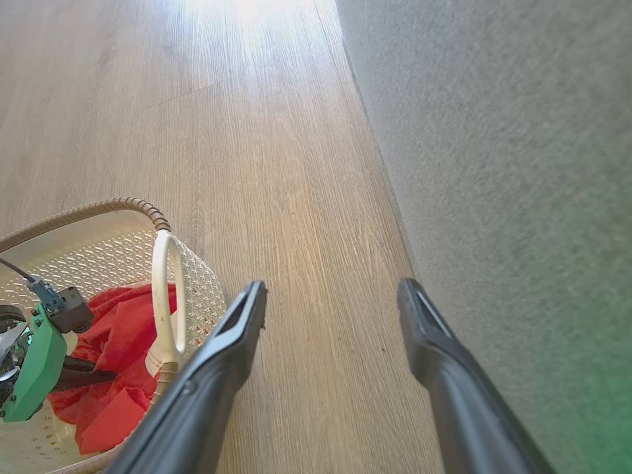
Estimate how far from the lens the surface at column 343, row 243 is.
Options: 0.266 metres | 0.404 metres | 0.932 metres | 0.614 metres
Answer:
0.404 metres
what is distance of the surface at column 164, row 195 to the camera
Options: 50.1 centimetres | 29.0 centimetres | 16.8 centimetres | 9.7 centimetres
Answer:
50.1 centimetres
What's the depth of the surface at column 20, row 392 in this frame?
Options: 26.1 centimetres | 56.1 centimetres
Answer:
26.1 centimetres
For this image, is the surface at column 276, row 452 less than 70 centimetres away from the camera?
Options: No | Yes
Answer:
Yes
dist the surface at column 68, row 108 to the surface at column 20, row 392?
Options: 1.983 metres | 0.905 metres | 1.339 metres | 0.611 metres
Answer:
0.611 metres
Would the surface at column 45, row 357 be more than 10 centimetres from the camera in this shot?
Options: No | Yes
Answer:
Yes
